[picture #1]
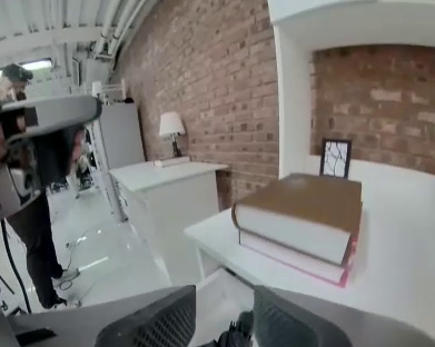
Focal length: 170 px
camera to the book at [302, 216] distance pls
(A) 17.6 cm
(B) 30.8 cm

A

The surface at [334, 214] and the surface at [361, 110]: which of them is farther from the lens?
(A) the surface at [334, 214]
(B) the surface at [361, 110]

B

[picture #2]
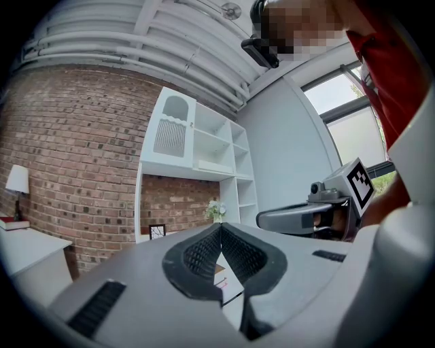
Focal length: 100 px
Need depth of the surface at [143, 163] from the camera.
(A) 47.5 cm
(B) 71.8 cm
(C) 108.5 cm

A

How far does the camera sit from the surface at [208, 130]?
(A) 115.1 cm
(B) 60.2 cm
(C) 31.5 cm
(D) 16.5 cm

A

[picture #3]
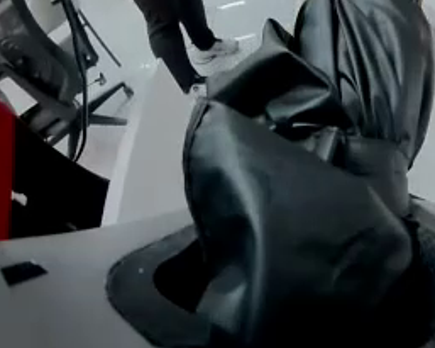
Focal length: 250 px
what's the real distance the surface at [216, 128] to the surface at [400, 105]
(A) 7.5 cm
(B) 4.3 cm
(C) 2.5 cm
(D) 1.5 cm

A

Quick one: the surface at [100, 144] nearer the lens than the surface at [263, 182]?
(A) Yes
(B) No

B

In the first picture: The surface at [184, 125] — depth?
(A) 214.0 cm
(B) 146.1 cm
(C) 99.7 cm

B

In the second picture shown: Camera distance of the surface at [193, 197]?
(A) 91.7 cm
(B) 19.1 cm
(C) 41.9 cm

A

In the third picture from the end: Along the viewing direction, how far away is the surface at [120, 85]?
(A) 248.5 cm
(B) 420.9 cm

A

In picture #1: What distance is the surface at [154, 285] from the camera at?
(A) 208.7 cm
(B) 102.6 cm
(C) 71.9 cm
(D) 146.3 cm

B

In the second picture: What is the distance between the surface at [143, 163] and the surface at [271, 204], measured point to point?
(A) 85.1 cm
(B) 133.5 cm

B

